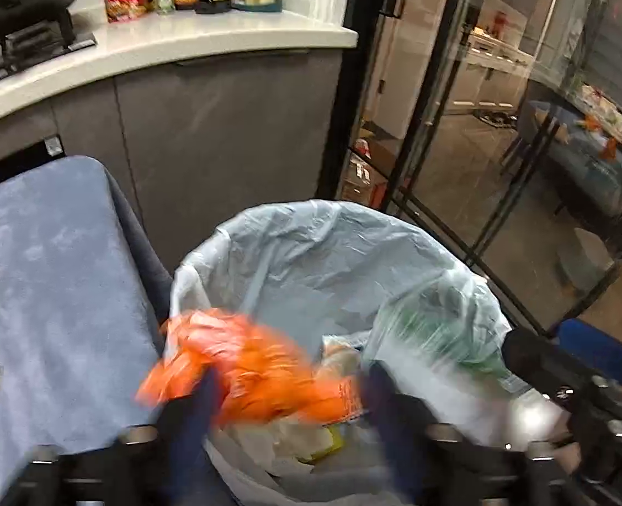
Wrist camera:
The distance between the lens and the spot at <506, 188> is 58.4cm.
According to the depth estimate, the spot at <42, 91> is 37.0cm from the camera.
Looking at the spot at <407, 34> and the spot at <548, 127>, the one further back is the spot at <407, 34>.
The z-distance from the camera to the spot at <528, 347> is 10.6cm.
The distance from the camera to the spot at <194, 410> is 8.6cm.
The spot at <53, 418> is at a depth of 14.0cm.
